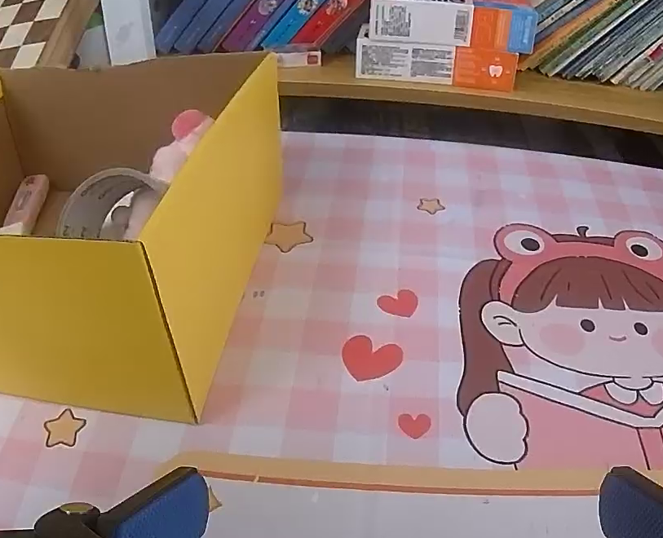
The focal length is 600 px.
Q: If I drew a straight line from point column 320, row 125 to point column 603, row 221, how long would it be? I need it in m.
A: 0.295 m
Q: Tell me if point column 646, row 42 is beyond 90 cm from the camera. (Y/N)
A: N
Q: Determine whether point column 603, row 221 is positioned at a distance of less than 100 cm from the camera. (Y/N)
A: Y
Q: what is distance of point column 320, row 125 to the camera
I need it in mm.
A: 604 mm
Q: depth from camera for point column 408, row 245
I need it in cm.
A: 41.5 cm
